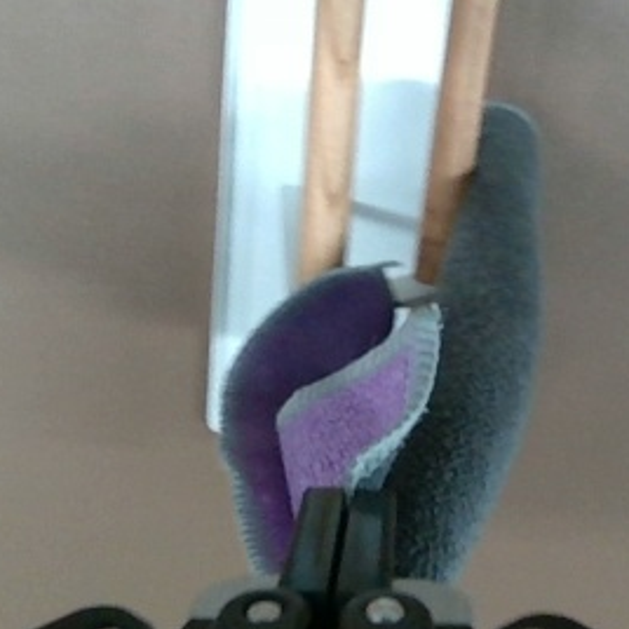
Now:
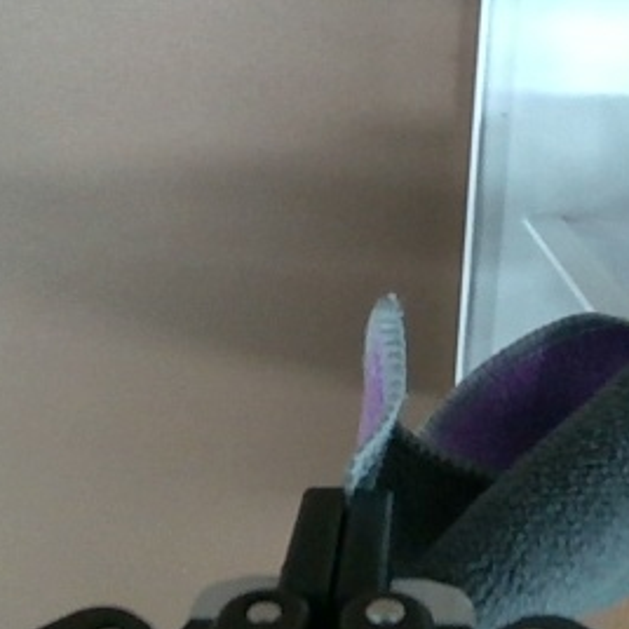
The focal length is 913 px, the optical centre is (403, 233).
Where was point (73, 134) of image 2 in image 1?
out of view
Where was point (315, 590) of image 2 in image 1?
on the gripper
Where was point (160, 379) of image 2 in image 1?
out of view
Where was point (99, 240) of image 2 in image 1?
out of view
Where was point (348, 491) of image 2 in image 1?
on the gripper
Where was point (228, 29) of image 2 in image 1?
out of view
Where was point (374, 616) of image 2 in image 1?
on the gripper
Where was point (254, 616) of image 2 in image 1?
on the gripper
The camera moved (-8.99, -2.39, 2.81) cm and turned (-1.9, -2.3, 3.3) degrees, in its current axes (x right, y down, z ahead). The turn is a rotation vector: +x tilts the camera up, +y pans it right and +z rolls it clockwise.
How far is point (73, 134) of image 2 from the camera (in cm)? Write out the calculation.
In image 1: out of view, so can't triangulate
Depth by eye ≈ 33.8 cm
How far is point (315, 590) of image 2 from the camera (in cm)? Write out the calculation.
In image 1: it moves with the camera, so can't triangulate
Depth by eye ≈ 12.8 cm
